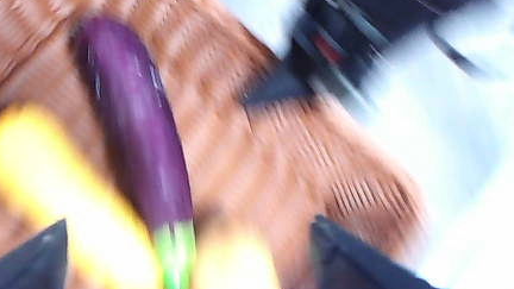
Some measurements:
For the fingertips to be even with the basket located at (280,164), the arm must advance 10.1 in.
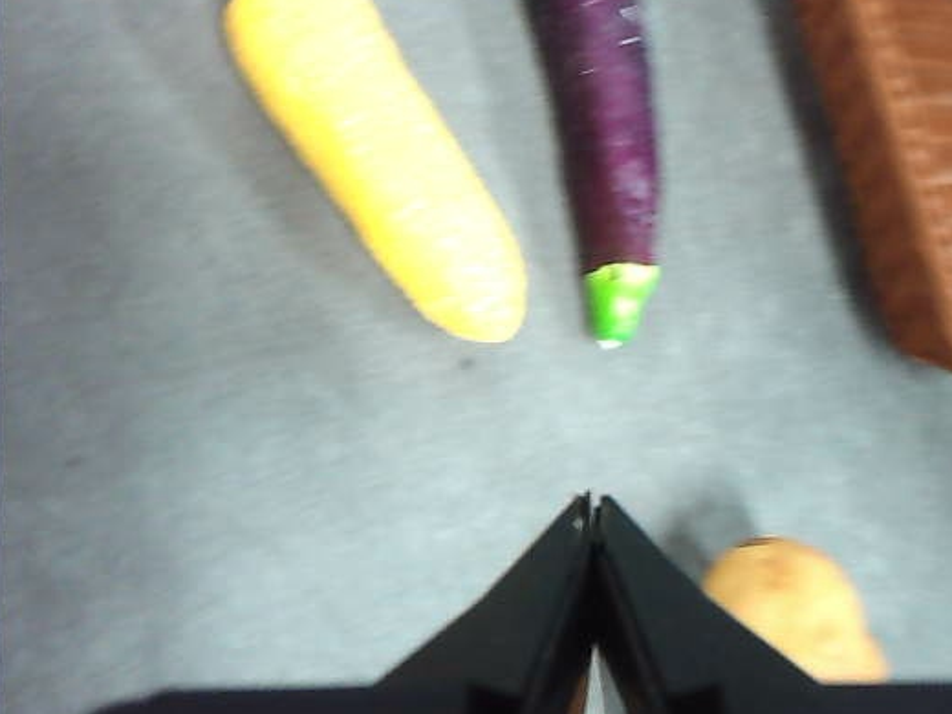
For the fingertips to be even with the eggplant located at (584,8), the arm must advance 8.6 in.
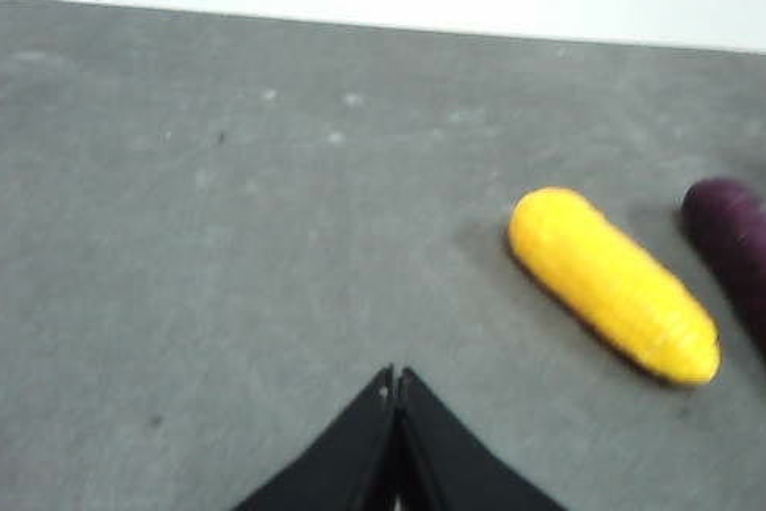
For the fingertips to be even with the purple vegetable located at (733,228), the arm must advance 10.0 in.
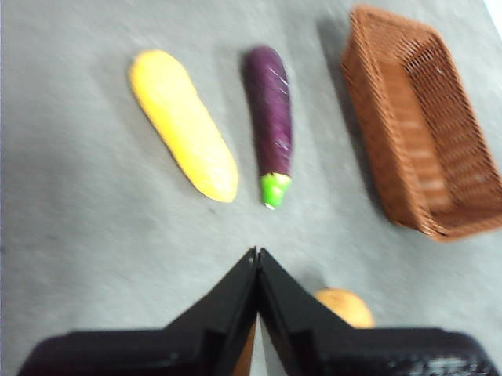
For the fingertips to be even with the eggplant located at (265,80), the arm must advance 9.6 in.
